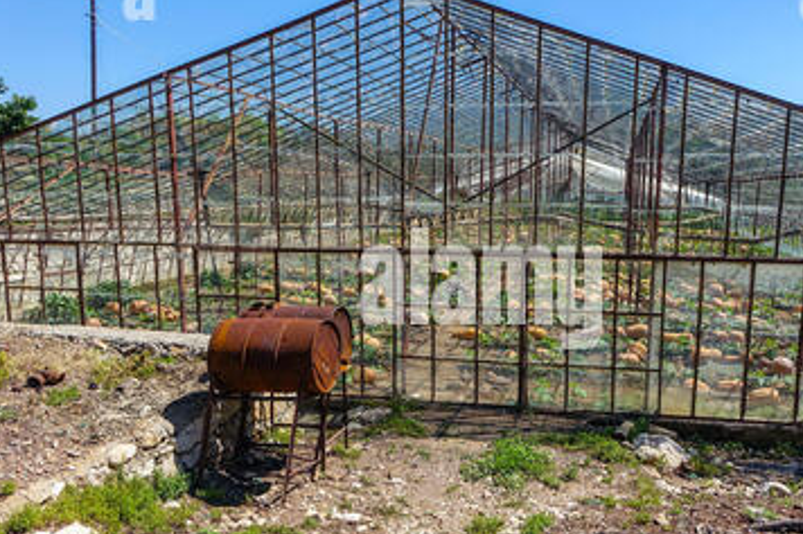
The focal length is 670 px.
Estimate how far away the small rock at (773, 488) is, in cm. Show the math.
Opposite edges: (759, 486), (792, 490)
True span: about 37.4 cm
Span in the image = sqrt((792 - 759)^2 + (490 - 486)^2) = 33 px
Distance = focal length * true span / span in the image = 670 * 37.4 / 33 = 759.3 cm
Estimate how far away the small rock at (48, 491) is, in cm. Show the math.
Opposite edges: (27, 498), (66, 483)
True span: about 36.9 cm
Span in the image = sqrt((66 - 27)^2 + (498 - 483)^2) = 42 px
Distance = focal length * true span / span in the image = 670 * 36.9 / 42 = 588.6 cm
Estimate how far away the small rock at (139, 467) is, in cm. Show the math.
Opposite edges: (122, 467), (156, 466)
True span: about 35.1 cm
Span in the image = sqrt((156 - 122)^2 + (467 - 466)^2) = 34 px
Distance = focal length * true span / span in the image = 670 * 35.1 / 34 = 691.7 cm
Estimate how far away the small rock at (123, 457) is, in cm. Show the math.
Opposite edges: (106, 461), (136, 447)
True span: about 33.2 cm
Span in the image = sqrt((136 - 106)^2 + (461 - 447)^2) = 33 px
Distance = focal length * true span / span in the image = 670 * 33.2 / 33 = 674.1 cm
